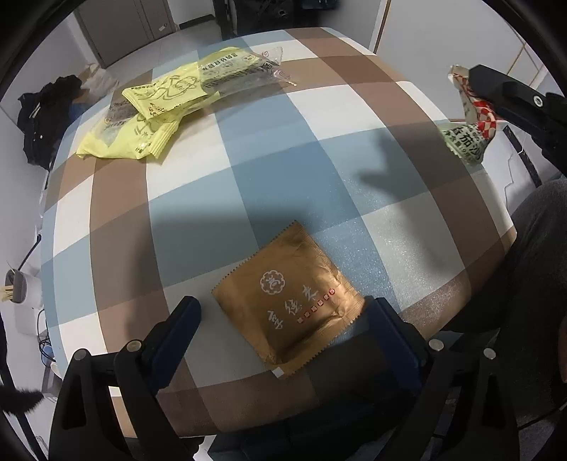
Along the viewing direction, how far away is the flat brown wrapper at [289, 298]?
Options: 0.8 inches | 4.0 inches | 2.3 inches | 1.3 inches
4.0 inches
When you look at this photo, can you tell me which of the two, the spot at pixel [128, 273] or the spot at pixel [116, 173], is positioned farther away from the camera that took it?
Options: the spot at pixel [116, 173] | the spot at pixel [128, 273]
the spot at pixel [116, 173]
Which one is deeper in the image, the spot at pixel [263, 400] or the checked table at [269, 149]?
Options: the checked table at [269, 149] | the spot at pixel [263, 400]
the checked table at [269, 149]
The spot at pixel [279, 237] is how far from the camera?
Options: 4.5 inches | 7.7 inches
4.5 inches
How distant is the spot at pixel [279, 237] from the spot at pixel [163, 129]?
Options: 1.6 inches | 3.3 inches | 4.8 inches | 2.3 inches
4.8 inches
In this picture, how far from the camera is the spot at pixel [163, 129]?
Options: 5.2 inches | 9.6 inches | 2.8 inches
5.2 inches
